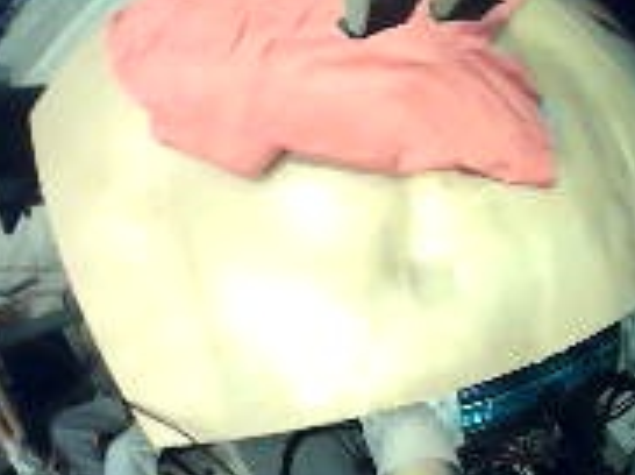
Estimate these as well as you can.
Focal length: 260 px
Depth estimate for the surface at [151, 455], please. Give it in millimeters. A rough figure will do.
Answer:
543 mm
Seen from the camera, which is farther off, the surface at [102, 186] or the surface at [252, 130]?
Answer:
The surface at [102, 186]
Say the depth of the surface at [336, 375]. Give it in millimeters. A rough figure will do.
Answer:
269 mm
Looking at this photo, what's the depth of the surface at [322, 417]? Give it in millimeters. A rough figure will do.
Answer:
267 mm
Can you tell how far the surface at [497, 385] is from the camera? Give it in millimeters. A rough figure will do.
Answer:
288 mm
